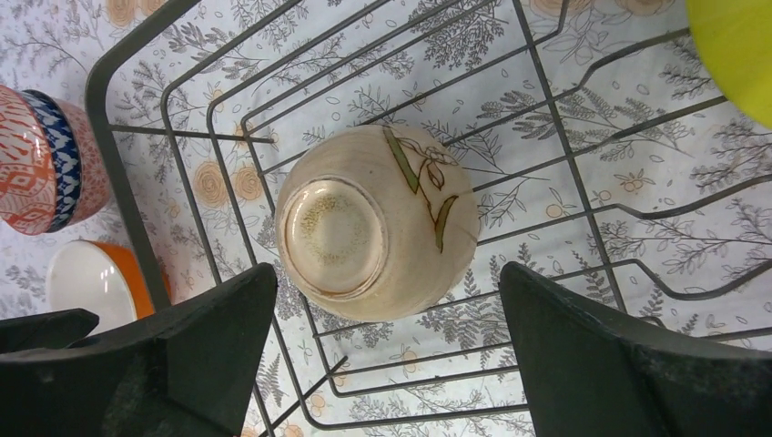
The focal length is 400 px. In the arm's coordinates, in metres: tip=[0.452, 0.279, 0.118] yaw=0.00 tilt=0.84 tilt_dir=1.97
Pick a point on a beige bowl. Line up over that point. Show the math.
Beige bowl: pixel (376, 207)
Where the gripper would land: (414, 256)
Offset right in the image ≈ -0.015 m
Offset up in the image ≈ 0.023 m
Image right, in the arm's axes = (cos(yaw), sin(yaw)) = (cos(0.00), sin(0.00)) = (1.000, 0.000)
Image up, in the arm's axes = (-sin(yaw), cos(yaw)) = (0.000, 1.000)
Move = offset right × image right + offset up × image up = -0.015 × (1.000, 0.000) + 0.023 × (0.000, 1.000) = (-0.015, 0.023) m
Target = tip + move = (0.452, 0.279) + (-0.015, 0.023) = (0.437, 0.302) m
Length of the move = √((-0.015)² + 0.023²) = 0.027 m
Lined up before the move (within 0.02 m)? 0.027 ≥ 0.02, so no
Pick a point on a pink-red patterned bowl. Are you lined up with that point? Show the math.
Pink-red patterned bowl: pixel (27, 179)
Where the gripper would land: (414, 256)
Offset right in the image ≈ -0.317 m
Offset up in the image ≈ 0.035 m
Image right, in the arm's axes = (cos(yaw), sin(yaw)) = (cos(0.00), sin(0.00)) = (1.000, 0.000)
Image up, in the arm's axes = (-sin(yaw), cos(yaw)) = (0.000, 1.000)
Move = offset right × image right + offset up × image up = -0.317 × (1.000, 0.000) + 0.035 × (0.000, 1.000) = (-0.317, 0.035) m
Target = tip + move = (0.452, 0.279) + (-0.317, 0.035) = (0.135, 0.314) m
Length of the move = √((-0.317)² + 0.035²) = 0.319 m
Lined up (within 0.02 m)? 0.319 ≥ 0.02, so no
